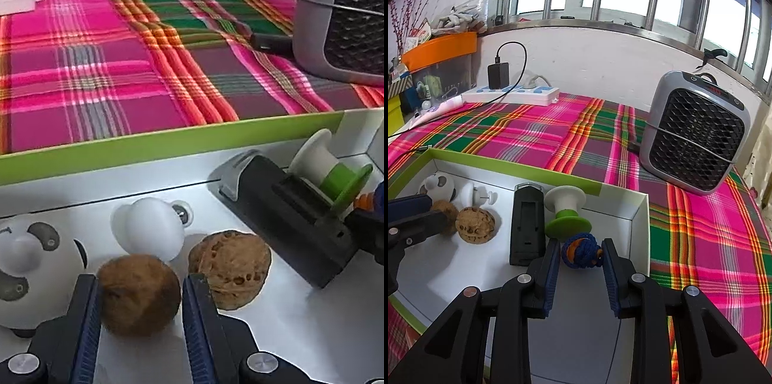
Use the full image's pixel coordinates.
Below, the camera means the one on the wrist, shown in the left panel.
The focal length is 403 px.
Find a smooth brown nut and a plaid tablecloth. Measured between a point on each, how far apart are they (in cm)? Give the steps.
Smooth brown nut: at (140, 294), depth ≈ 12.5 cm
Plaid tablecloth: at (76, 66), depth ≈ 26.3 cm
Offset in the image plane ≈ 12.4 cm
Depth offset = 26.3 - 12.5 = 13.8 cm
Total distance = √(offset in the image plane² + depth offset²) = √(12.4² + 13.8²) = 18.6 cm
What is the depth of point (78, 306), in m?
0.102
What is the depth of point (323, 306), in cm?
14.8
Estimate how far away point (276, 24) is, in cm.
34.6
